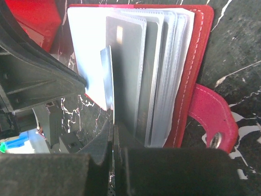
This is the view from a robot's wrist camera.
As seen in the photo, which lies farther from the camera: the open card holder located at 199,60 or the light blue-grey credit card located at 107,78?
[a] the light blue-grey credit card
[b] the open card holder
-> [a]
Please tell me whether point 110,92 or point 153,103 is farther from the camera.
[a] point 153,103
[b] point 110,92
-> [b]
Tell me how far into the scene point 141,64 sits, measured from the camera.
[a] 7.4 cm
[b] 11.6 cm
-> [b]
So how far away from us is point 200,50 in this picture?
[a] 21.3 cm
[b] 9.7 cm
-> [b]
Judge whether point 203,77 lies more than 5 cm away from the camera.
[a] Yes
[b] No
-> [a]
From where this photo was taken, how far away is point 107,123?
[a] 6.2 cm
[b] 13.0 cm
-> [b]
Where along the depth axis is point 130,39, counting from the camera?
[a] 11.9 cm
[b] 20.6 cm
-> [a]
